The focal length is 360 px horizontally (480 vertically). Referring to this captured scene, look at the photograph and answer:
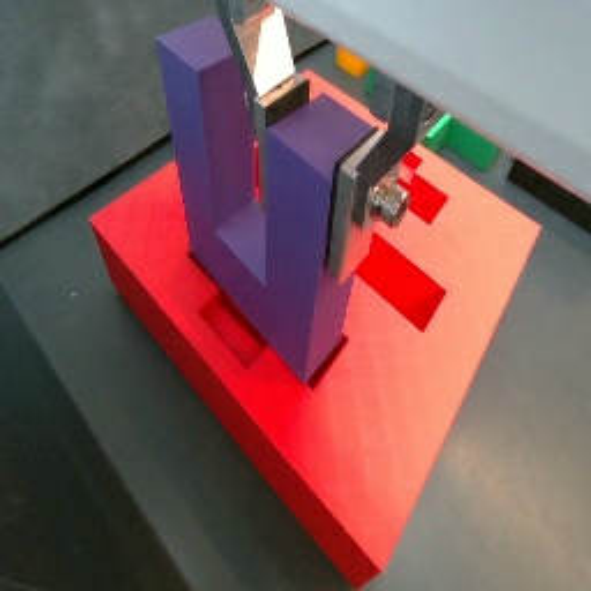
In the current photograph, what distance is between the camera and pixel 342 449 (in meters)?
0.18

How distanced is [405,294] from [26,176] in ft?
1.02

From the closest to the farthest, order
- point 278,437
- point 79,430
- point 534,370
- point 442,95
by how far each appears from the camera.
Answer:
1. point 442,95
2. point 278,437
3. point 79,430
4. point 534,370

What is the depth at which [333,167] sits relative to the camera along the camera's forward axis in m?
0.12

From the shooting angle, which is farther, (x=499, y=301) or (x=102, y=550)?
(x=499, y=301)

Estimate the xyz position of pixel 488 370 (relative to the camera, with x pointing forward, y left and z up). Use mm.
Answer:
(270, -150, -41)

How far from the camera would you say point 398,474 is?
17.5cm

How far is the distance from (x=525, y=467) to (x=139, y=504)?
0.802ft

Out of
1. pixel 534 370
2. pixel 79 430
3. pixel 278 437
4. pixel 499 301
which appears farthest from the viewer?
pixel 534 370

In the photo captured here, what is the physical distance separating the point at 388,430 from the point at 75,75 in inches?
13.22

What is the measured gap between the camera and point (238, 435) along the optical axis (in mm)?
214

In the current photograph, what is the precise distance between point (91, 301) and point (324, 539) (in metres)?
0.21

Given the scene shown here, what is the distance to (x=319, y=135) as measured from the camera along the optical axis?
127mm

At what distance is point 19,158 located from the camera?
0.29 meters

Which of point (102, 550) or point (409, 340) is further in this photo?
point (409, 340)

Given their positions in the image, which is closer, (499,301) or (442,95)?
(442,95)

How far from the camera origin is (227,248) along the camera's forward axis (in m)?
0.19

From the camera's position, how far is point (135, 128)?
0.35m

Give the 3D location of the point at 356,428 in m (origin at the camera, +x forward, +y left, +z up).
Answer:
(0.184, -0.035, -0.050)

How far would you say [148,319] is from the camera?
244 mm

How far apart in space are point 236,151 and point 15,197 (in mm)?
225

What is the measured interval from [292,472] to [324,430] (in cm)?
2.2

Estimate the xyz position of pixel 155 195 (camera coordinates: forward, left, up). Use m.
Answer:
(0.253, 0.093, 0.054)
